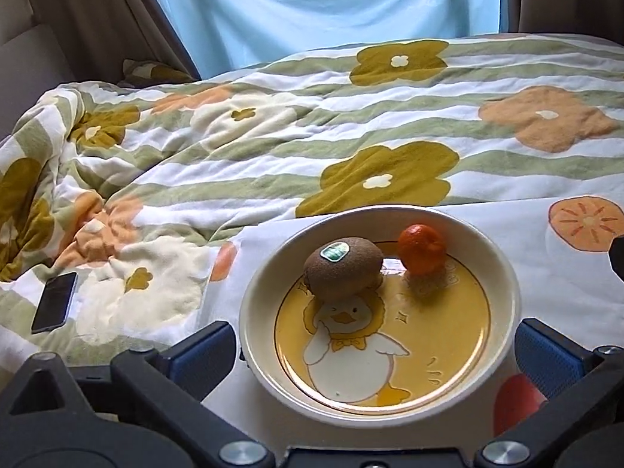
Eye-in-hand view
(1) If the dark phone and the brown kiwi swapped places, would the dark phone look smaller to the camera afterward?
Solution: no
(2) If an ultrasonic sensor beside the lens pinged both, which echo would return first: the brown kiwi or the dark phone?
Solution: the brown kiwi
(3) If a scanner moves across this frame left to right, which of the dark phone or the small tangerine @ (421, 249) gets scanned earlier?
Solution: the dark phone
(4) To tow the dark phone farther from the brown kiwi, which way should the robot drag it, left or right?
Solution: left
